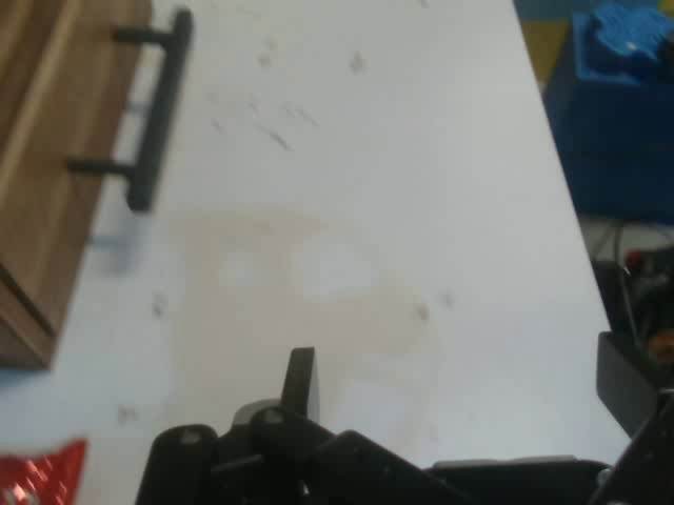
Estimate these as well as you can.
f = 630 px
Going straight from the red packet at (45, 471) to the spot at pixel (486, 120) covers 40.8 centimeters.
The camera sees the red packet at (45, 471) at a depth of 35.8 centimeters.
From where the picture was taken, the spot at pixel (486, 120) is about 53.3 centimeters away.
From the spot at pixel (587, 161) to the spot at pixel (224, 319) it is 82.6 centimeters.
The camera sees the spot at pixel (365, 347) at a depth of 42.0 centimeters.
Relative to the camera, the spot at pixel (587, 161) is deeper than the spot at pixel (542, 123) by 52.8 centimeters.
